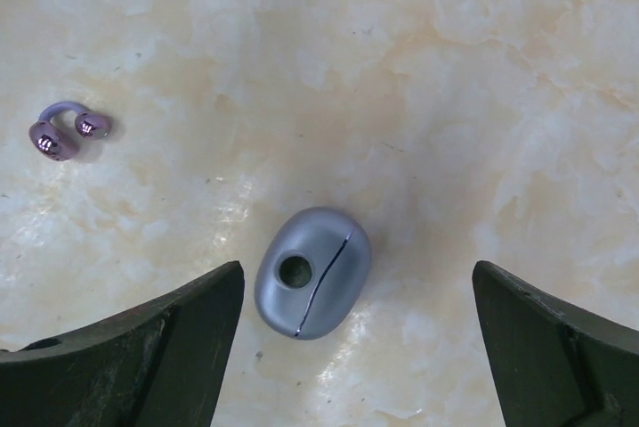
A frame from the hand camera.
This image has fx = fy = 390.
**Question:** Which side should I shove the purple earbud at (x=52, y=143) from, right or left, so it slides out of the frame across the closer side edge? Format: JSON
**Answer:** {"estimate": "right"}

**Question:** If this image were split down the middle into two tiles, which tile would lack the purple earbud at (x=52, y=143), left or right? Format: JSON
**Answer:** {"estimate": "right"}

